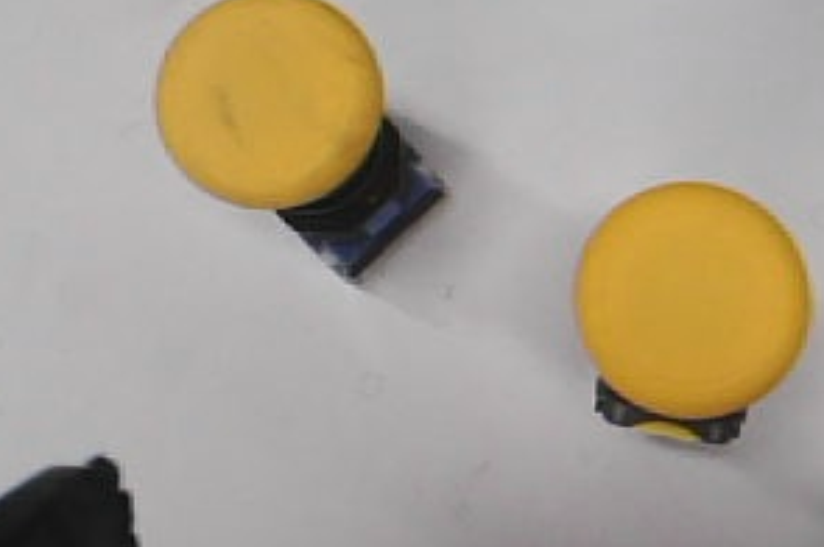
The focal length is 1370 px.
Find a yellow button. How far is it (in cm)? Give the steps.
Position in the image: (269, 93)
Edge pixels: (157, 100), (384, 100)
Size in pixels = 384 - 157 = 227 px
Physical size ~ 3.7 cm
Distance from the camera = focal length * physical size / size in pixels = 1370 * 3.7 / 227 = 22.3 cm
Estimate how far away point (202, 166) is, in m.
0.226
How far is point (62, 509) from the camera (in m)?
0.108
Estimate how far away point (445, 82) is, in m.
0.305
